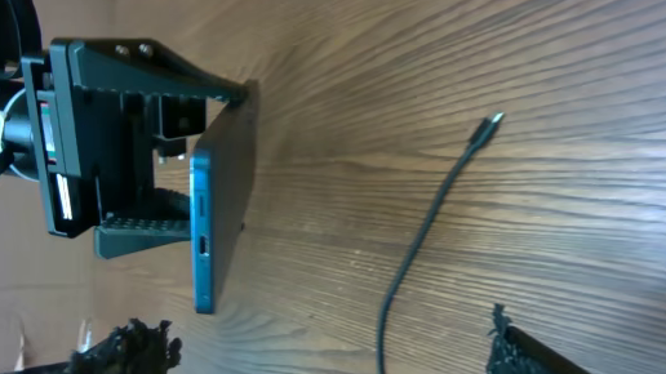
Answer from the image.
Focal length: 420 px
(1) From the wrist camera, does the phone near (223,156) show up left or right of the gripper?
a. right
b. left
Solution: b. left
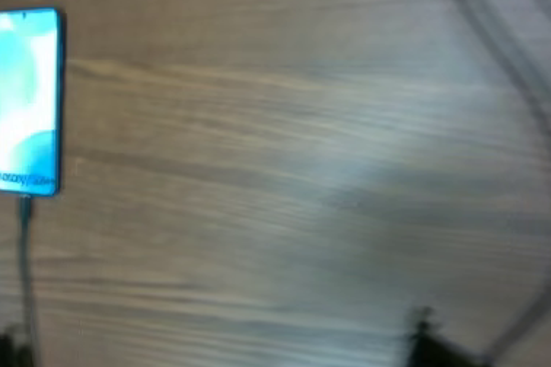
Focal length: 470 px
(2) From the wrist camera, does the phone near (28,66) show up left or right of the gripper?
a. left
b. right
Solution: a. left
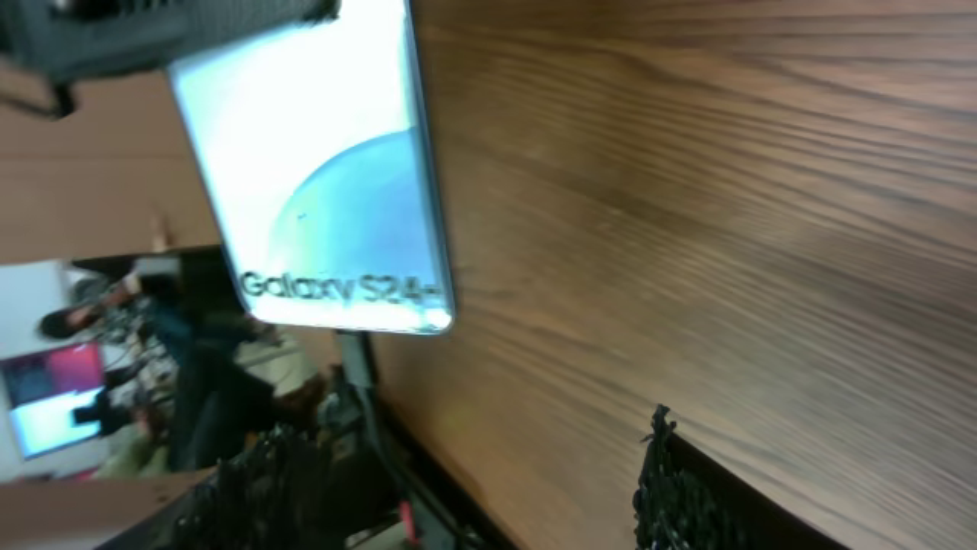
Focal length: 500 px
(3) From the wrist camera, does the phone near (299,100) show up left or right of the gripper?
a. right
b. left
Solution: b. left
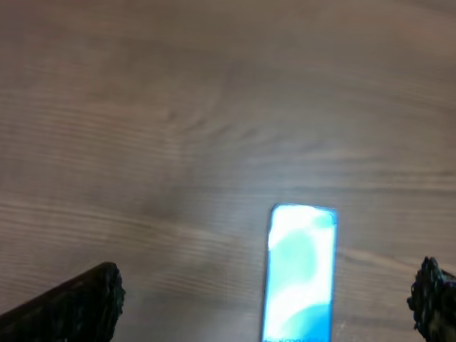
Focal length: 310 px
(4) From the wrist camera, does the phone near (298,290) show up left or right of the gripper?
a. right
b. left
Solution: a. right
